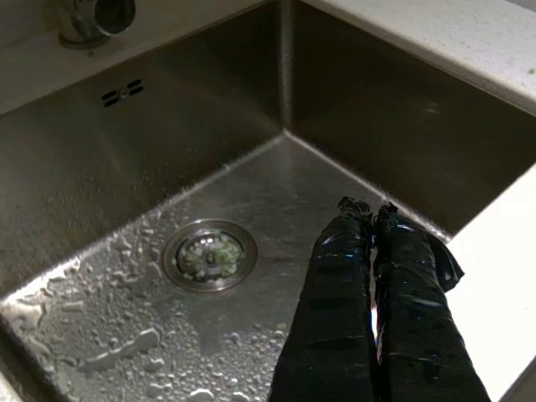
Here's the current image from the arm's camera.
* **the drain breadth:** 11.4 centimetres.
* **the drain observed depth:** 68.0 centimetres.
